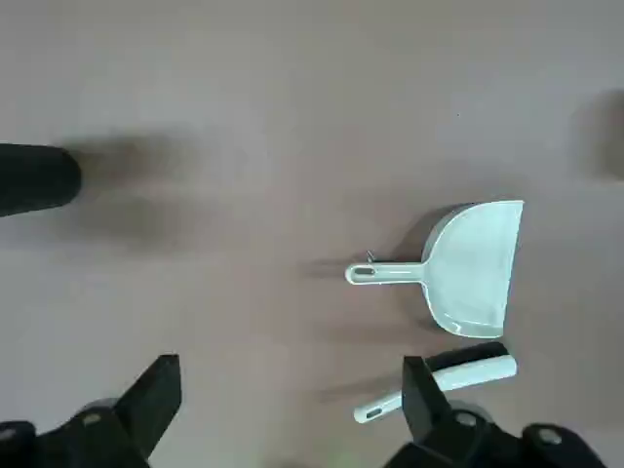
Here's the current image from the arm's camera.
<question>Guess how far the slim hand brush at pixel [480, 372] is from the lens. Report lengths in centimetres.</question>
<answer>About 60.1 centimetres</answer>
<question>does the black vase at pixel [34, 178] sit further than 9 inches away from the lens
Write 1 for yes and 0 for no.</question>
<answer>1</answer>
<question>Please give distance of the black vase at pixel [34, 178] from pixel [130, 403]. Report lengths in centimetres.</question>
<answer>About 48.2 centimetres</answer>
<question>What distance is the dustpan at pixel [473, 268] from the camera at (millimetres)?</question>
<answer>About 623 millimetres</answer>
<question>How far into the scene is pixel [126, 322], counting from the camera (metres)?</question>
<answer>About 0.646 metres</answer>
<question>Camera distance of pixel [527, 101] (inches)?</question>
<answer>About 22.9 inches</answer>
